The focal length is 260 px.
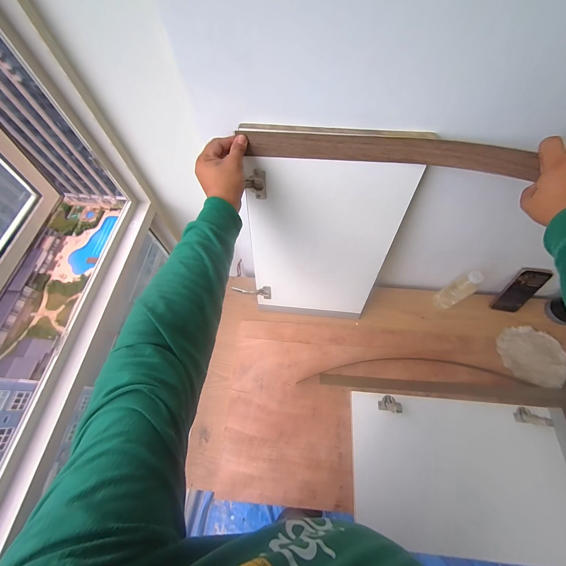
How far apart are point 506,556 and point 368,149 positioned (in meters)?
0.833

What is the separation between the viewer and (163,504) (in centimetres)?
20.8

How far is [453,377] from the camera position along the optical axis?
28.75 inches

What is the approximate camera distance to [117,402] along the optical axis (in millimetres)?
242

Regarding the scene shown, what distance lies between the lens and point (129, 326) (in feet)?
0.989

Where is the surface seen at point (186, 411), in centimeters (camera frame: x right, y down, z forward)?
(-10.4, 13.8, 27.9)

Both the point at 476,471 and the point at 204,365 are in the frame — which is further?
the point at 476,471

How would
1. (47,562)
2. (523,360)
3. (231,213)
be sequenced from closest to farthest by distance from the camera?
(47,562)
(231,213)
(523,360)

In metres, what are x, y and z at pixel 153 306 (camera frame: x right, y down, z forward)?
(-0.156, 0.028, 0.312)

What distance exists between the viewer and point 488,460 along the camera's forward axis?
2.049 feet

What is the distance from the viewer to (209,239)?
0.372 m

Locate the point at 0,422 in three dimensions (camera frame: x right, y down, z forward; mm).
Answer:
(-589, 291, 543)

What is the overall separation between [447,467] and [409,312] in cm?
40.7

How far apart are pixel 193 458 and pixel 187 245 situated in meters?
0.614

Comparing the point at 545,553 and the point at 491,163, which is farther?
the point at 545,553

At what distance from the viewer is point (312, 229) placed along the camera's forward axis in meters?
0.590

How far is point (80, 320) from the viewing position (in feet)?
1.711

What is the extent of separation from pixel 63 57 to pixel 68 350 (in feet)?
1.605

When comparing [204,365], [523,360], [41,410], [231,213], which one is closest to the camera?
[204,365]

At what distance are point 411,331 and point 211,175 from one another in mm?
717

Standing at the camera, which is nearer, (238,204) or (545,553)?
(238,204)

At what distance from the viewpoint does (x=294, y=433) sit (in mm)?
689

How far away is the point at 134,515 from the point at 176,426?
7.2cm
